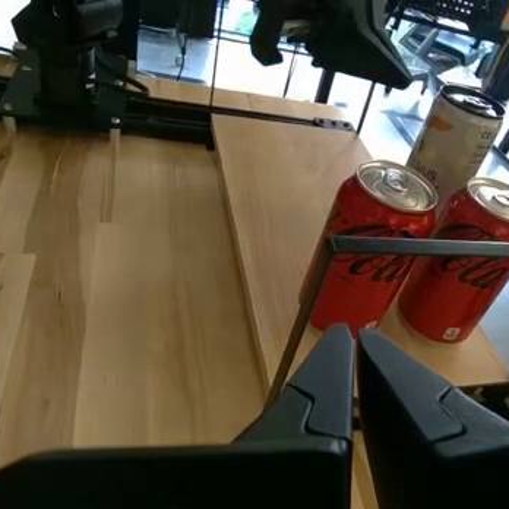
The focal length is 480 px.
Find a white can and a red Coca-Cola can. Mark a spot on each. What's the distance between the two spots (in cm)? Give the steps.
White can: pixel (451, 148), depth ≈ 35.8 cm
Red Coca-Cola can: pixel (454, 285), depth ≈ 33.5 cm
Difference across the image ≈ 10.3 cm
Depth difference = 35.8 − 33.5 = 2.3 cm
Total distance = √(difference across the image² + depth difference²) = √(10.3² + 2.3²) = 10.6 cm
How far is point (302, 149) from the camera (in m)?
0.57
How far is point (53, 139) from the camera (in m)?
0.53
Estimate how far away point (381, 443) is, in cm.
7.9
